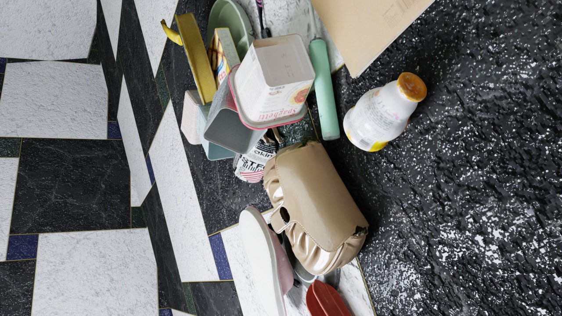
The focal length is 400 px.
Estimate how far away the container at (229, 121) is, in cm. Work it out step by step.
Edge pixels: (233, 73), (206, 140)
Actual span: about 12.8 cm
Span in pixels = sqrt((233 - 206)^2 + (140 - 73)^2) = 72 px
Distance from the camera = focal length * actual span / span in pixels = 400 * 12.8 / 72 = 71.1 cm
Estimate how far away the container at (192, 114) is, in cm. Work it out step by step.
Edge pixels: (195, 90), (190, 143)
Actual span: about 13.5 cm
Span in pixels = sqrt((195 - 190)^2 + (143 - 90)^2) = 53 px
Distance from the camera = focal length * actual span / span in pixels = 400 * 13.5 / 53 = 101.9 cm
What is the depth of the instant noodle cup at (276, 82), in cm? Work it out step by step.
Edge pixels: (271, 37), (271, 127)
Actual span: about 13.7 cm
Span in pixels = 127 - 37 = 90 px
Distance from the camera = focal length * actual span / span in pixels = 400 * 13.7 / 90 = 60.9 cm
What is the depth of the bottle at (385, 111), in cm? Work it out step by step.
Edge pixels: (418, 76), (351, 143)
Actual span: about 10.9 cm
Span in pixels = sqrt((418 - 351)^2 + (143 - 76)^2) = 95 px
Distance from the camera = focal length * actual span / span in pixels = 400 * 10.9 / 95 = 45.9 cm
